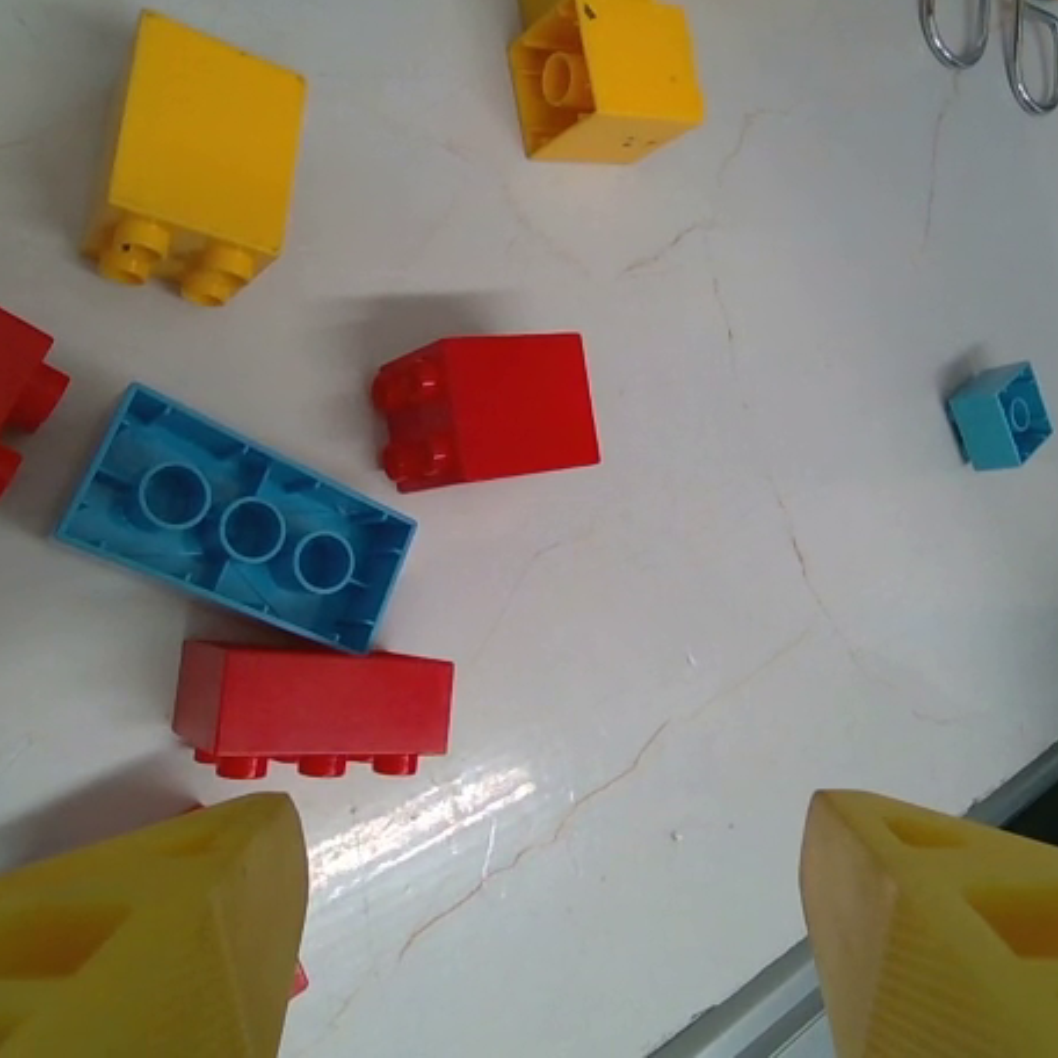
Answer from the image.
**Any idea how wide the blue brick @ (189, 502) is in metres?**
~0.031 meters

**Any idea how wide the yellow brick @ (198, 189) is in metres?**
~0.031 meters

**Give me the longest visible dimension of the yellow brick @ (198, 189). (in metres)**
~0.046 meters

